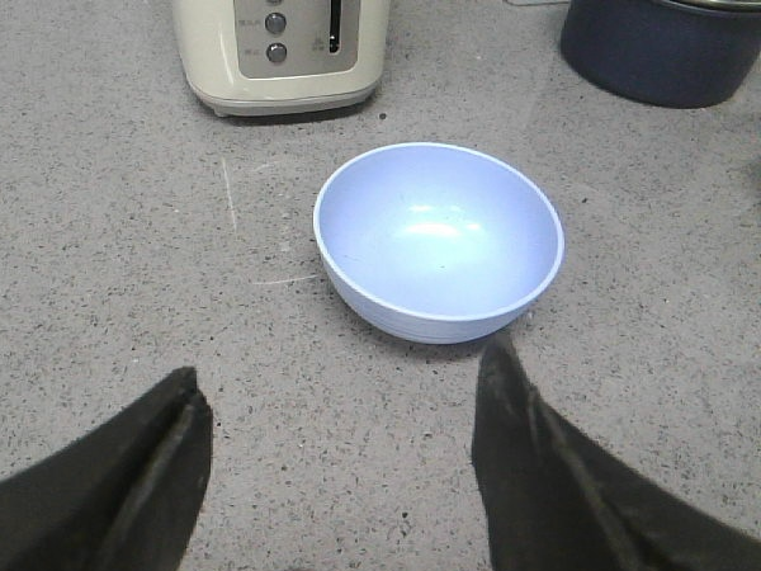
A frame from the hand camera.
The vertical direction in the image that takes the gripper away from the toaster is down.
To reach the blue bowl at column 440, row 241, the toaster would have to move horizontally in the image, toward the right.
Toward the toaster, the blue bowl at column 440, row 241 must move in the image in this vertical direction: up.
